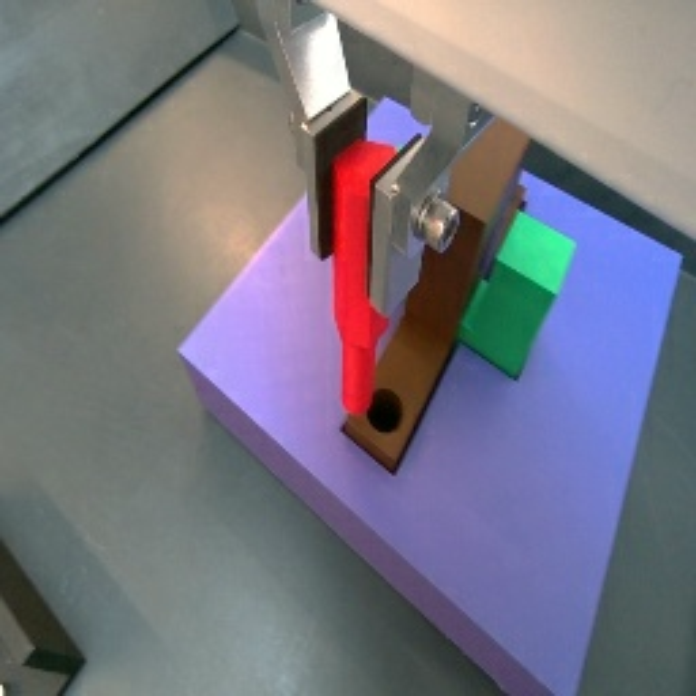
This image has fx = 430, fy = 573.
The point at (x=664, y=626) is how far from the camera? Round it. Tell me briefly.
About 23 cm from the camera.

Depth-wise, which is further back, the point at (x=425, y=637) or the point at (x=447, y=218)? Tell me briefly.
The more distant is the point at (x=425, y=637).

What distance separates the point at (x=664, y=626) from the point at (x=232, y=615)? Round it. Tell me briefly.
approx 24 cm

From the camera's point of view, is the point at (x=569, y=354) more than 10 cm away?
yes

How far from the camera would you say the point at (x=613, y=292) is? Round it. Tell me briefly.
Its depth is about 26 cm.

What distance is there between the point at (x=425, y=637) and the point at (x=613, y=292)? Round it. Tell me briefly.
It's about 19 cm.

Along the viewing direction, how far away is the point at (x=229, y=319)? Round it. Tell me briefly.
25 cm, roughly.

